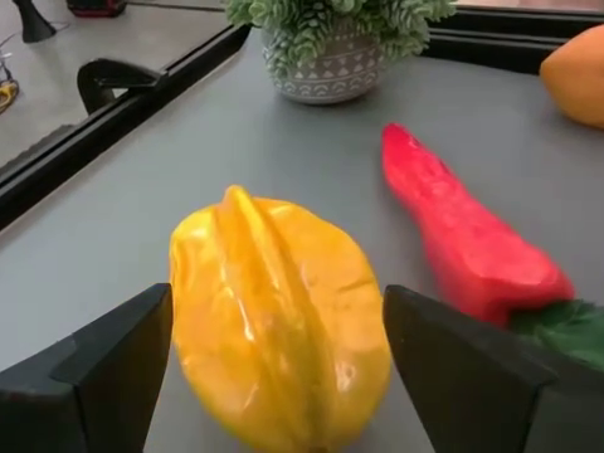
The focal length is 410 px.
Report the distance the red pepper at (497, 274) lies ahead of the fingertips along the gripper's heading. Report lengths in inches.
1.2 inches
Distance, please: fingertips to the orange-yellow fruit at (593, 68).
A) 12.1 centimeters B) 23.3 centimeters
B
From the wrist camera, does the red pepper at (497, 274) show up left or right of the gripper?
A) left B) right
B
